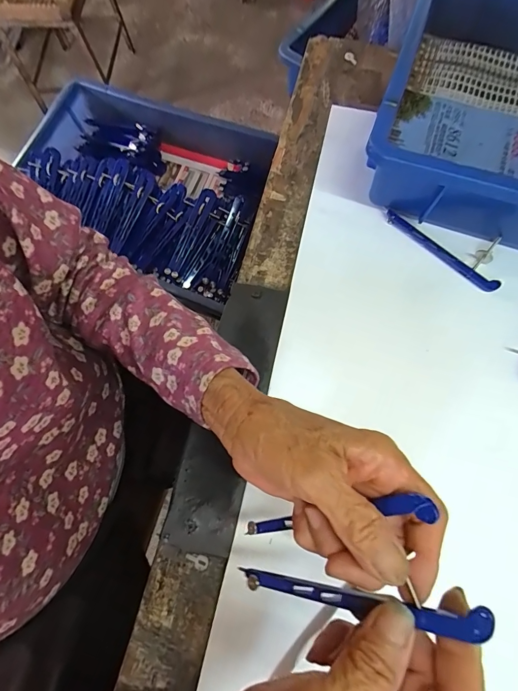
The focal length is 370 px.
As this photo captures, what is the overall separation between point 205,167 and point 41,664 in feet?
2.10

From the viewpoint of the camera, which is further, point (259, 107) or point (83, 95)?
point (259, 107)

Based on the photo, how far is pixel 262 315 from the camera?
0.32 meters

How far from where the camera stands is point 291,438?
17.2cm

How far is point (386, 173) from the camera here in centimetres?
30.5

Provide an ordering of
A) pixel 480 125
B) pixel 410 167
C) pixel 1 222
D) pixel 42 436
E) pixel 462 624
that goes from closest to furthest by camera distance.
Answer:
pixel 462 624, pixel 1 222, pixel 42 436, pixel 410 167, pixel 480 125

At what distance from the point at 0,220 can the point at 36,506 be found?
0.18 metres

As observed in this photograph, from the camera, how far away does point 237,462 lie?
201 mm

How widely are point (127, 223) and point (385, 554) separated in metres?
0.48

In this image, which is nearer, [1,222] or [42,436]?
[1,222]

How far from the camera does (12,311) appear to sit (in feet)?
0.68

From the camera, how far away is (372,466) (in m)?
0.17

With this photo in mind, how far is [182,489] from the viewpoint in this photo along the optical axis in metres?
0.27

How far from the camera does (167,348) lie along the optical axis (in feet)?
0.74

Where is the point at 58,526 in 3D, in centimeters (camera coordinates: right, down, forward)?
(-14.2, 12.8, 26.0)

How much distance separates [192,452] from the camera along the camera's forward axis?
0.922ft

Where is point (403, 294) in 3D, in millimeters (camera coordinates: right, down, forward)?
(142, -50, 362)

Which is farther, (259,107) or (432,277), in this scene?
(259,107)

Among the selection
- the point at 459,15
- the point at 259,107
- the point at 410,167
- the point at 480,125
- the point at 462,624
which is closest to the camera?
the point at 462,624

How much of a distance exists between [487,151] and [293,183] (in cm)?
20.8

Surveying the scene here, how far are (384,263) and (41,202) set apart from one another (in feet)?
0.95

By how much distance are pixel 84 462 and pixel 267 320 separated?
0.19 m

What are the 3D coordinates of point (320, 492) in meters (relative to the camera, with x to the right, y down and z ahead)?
(0.027, 0.064, 0.159)
